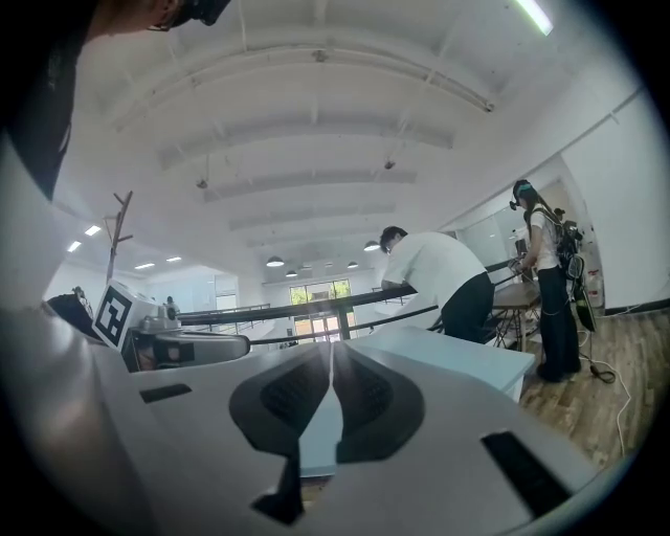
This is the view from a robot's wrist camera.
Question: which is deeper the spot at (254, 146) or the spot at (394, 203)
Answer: the spot at (394, 203)

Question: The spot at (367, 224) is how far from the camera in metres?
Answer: 5.69m

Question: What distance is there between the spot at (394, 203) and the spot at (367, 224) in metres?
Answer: 1.23m

